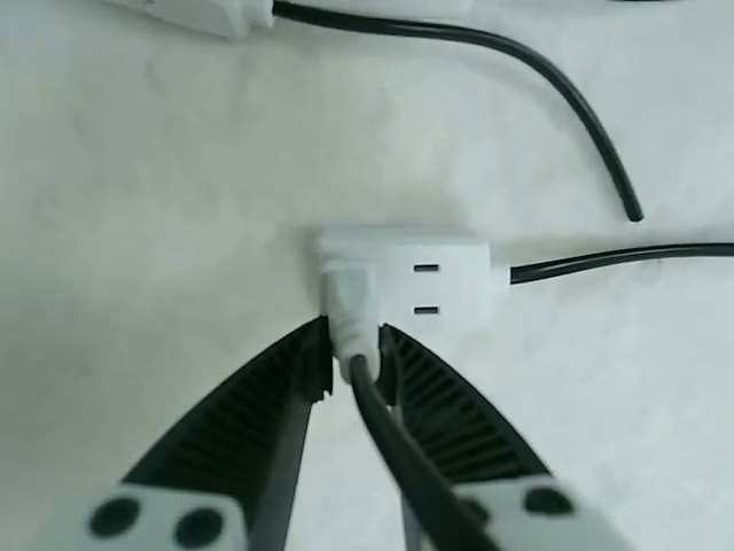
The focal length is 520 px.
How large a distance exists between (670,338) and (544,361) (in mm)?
43

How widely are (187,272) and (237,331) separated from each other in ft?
0.078

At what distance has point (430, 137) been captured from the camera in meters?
0.157

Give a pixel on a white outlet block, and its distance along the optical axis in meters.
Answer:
(440, 262), 0.151 meters

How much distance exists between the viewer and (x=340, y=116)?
15.5 cm

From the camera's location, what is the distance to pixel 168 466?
3.33 inches

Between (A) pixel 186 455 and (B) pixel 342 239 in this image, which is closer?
(A) pixel 186 455

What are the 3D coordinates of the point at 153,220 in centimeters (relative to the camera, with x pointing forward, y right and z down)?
(15.6, -6.8, -1.7)

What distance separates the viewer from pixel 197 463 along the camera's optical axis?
86 millimetres

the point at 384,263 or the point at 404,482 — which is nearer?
the point at 404,482

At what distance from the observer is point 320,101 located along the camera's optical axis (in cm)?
15.4

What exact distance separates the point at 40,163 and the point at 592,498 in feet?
0.674

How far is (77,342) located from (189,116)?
78 millimetres

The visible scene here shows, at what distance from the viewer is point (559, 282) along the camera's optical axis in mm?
166

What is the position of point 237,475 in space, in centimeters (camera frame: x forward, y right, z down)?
(8.4, -2.3, 3.2)

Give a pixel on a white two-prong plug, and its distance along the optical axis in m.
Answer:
[348,309], 0.134 m

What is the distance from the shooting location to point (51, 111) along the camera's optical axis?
150mm

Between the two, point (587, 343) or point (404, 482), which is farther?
point (587, 343)

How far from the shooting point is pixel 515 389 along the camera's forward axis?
17.0cm
